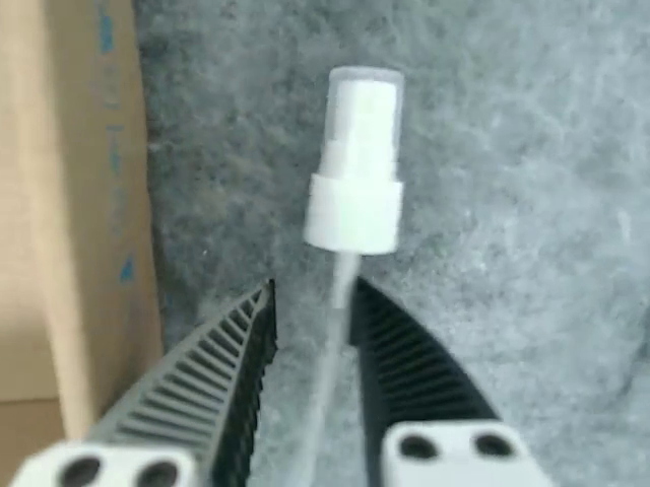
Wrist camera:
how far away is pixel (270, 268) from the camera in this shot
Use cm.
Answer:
14.2cm
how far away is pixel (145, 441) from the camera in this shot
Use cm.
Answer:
8.0cm
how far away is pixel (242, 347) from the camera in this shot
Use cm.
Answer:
10.5cm
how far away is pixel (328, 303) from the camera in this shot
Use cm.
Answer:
14.6cm
